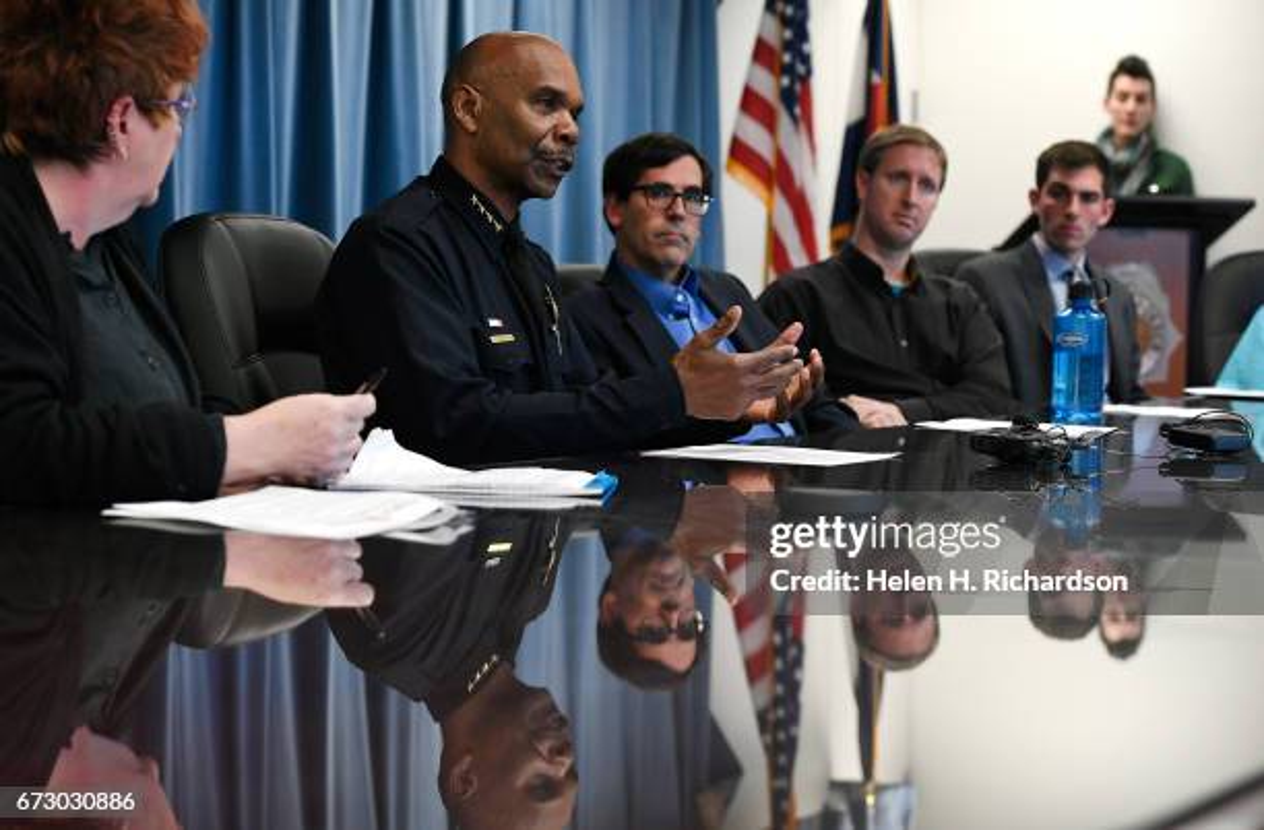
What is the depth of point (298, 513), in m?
1.330
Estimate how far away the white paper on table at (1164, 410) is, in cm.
320.2
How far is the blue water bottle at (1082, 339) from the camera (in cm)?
304.5
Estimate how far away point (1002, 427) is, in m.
2.631
